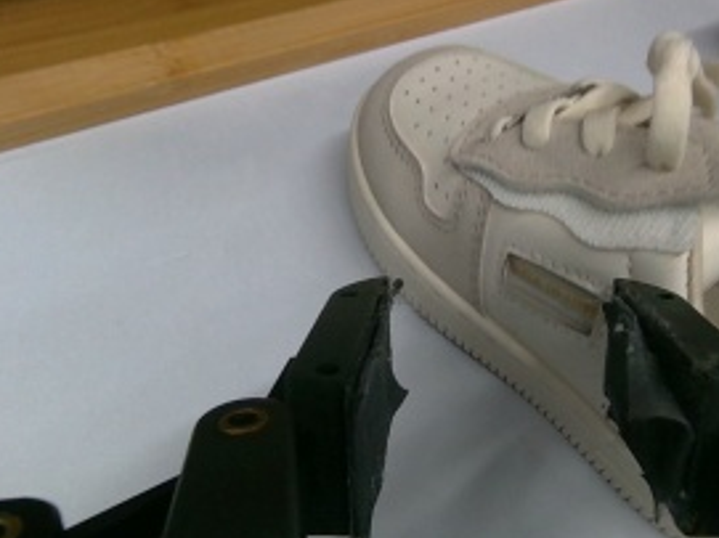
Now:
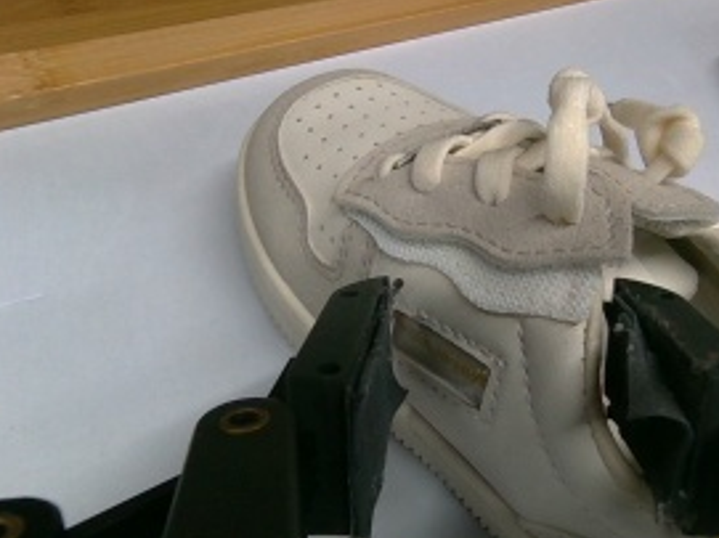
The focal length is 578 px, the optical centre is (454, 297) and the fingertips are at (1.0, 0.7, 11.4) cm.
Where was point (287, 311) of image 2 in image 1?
[403, 263]
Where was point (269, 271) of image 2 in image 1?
[385, 228]
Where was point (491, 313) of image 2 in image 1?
[601, 249]
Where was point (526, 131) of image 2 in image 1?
[620, 93]
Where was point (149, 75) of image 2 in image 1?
[262, 60]
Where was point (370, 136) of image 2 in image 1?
[473, 104]
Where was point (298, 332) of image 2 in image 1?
[411, 281]
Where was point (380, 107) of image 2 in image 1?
[478, 78]
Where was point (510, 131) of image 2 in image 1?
[607, 93]
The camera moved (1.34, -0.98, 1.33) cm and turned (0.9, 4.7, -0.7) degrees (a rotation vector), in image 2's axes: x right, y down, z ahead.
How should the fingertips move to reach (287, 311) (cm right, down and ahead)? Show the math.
Match in image 1: (403, 263)
Lens distortion: small
Corrected for the turn = (403, 263) rotated by (-0.9, -4.7, 0.7) degrees = (355, 271)
Disparity in x = 355 - 287 = 68 px
Pixels from centre = 355 - 454 = -99 px
Depth = (focal length * move right - pixels from centre * move ahead) / disparity = (578 * 1.34 - (-99) * 1.33) / 68 = (774.52 - (-131.67)) / 68 = 906.19 / 68 = 13.3 cm
Right of the camera = (x - centre x) * depth / focal length = (287 - 454) * 13.3 / 578 = -3.8 cm
Down from the camera = (y - centre y) * depth / focal length = (311 - 297) * 13.3 / 578 = 0.3 cm
Offset = (right, down, depth) - fingertips = (-3.8, 0.3, 13.3) - (1.0, 0.7, 11.4) = (-4.8, -0.4, 1.9) cm
Between the fingers? no
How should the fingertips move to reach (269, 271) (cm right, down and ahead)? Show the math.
Match in image 1: (385, 228)
Lens distortion: small
Corrected for the turn = (385, 228) rotated by (-0.9, -4.7, 0.7) degrees = (337, 235)
Disparity in x = 337 - 269 = 68 px
Pixels from centre = 337 - 454 = -117 px
Depth = (focal length * move right - pixels from centre * move ahead) / disparity = (578 * 1.34 - (-117) * 1.33) / 68 = (774.52 - (-155.61)) / 68 = 930.13 / 68 = 13.7 cm
Right of the camera = (x - centre x) * depth / focal length = (269 - 454) * 13.7 / 578 = -4.4 cm
Down from the camera = (y - centre y) * depth / focal length = (271 - 297) * 13.7 / 578 = -0.6 cm
Offset = (right, down, depth) - fingertips = (-4.4, -0.6, 13.7) - (1.0, 0.7, 11.4) = (-5.4, -1.3, 2.3) cm
Between the fingers? no
